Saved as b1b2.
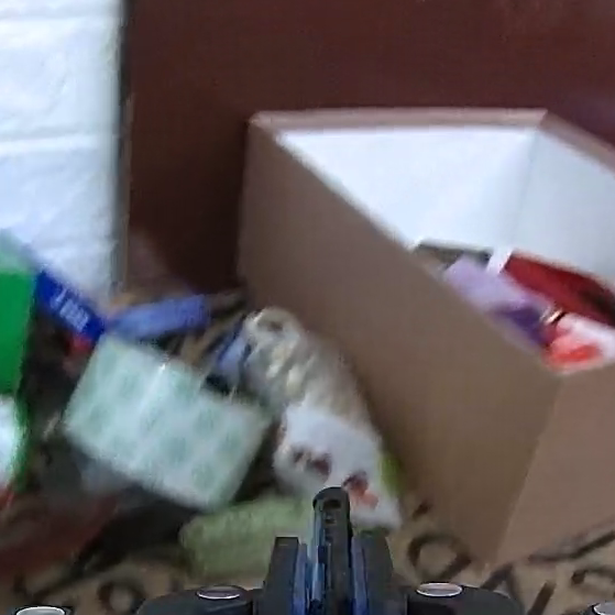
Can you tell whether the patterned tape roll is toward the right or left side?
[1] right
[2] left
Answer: 2
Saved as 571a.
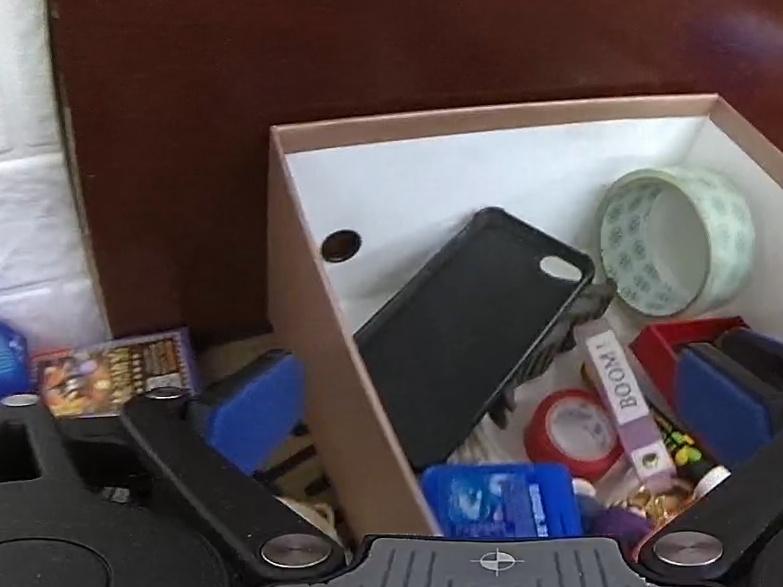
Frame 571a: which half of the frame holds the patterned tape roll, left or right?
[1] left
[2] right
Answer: 2
